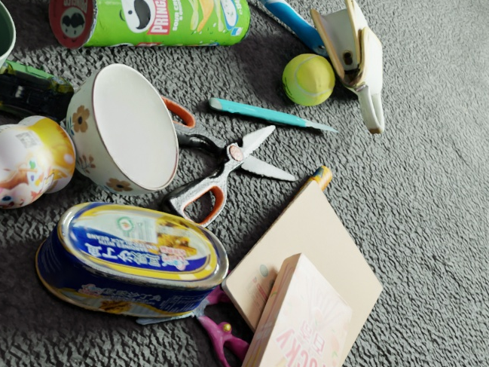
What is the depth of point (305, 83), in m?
0.828
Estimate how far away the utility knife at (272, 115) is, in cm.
81.5
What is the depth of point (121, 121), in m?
0.562
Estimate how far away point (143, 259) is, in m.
0.522
